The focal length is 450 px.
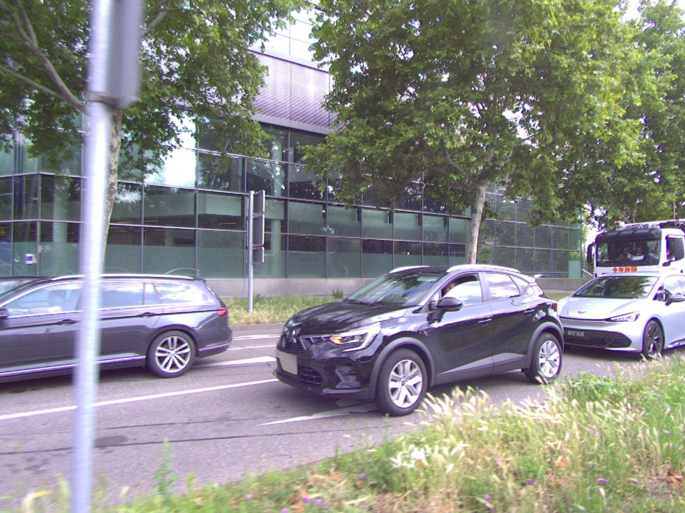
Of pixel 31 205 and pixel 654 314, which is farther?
pixel 31 205

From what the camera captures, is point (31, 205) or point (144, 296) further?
point (31, 205)

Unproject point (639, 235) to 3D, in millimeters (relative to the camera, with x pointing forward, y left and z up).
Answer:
(16553, -10503, 704)

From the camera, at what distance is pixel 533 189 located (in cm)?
2930

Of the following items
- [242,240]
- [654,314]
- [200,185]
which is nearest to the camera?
[654,314]

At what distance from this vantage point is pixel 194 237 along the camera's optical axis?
53707 mm

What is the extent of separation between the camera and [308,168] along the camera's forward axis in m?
26.6

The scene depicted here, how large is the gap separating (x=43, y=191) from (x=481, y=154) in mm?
41563

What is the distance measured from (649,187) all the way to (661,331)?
22049 millimetres

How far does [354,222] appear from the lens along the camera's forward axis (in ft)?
121

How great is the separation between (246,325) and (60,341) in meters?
2.53

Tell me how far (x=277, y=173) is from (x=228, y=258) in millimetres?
28759

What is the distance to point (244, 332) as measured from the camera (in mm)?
6949

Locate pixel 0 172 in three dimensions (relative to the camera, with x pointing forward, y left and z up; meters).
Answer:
(40.31, 31.54, 7.45)

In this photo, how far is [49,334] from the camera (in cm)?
556

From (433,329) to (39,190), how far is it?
131ft

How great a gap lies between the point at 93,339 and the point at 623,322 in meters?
9.26

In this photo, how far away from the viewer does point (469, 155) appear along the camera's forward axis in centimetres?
212

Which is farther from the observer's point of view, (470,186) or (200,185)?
(470,186)

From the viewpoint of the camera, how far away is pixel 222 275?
23.7 feet

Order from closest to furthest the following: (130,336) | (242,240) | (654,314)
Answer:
(130,336) → (654,314) → (242,240)

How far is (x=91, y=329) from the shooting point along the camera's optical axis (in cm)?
574

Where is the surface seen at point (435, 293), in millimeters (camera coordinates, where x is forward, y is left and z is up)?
(2224, -448, -174)
